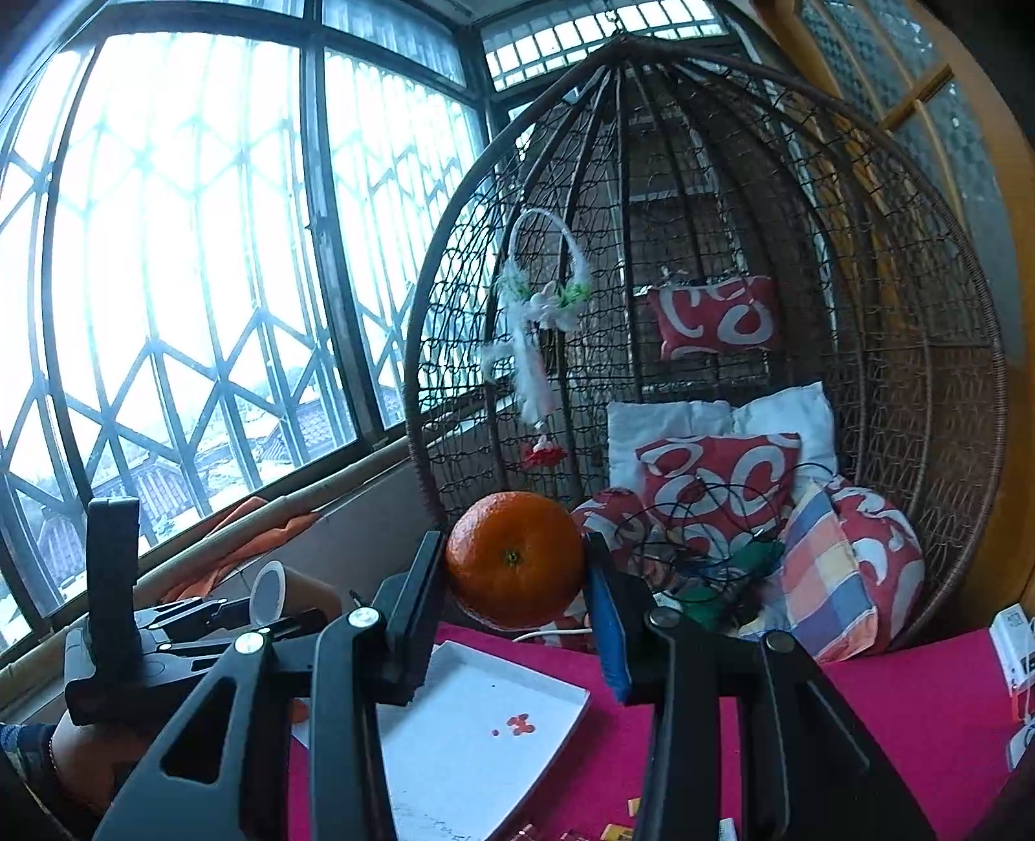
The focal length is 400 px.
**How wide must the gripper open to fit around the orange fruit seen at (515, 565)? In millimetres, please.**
37 mm

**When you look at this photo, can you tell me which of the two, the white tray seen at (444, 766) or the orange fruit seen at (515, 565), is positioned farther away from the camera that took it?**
the white tray

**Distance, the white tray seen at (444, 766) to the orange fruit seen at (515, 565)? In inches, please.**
18.9 in

